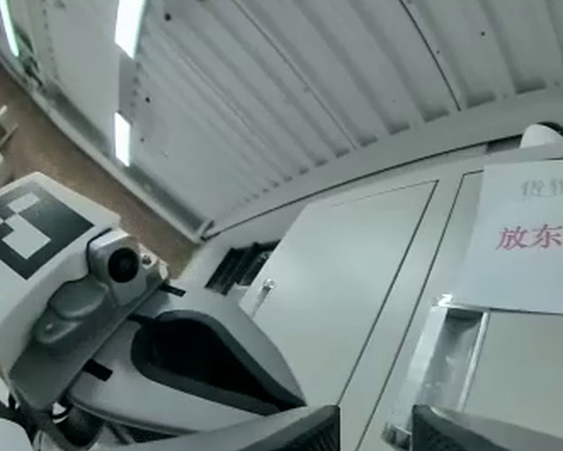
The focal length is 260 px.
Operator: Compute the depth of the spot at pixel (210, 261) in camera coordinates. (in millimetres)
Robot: approx. 4358 millimetres
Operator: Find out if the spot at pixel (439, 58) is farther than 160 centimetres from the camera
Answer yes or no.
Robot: no
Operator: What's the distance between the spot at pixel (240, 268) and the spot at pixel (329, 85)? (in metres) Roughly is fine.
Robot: approx. 2.46 metres
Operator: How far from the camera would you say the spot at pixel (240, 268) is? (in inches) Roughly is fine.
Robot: approx. 134 inches
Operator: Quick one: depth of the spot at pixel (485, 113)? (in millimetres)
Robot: approx. 932 millimetres
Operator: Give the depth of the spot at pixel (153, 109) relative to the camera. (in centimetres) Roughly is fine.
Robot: approx. 292 centimetres
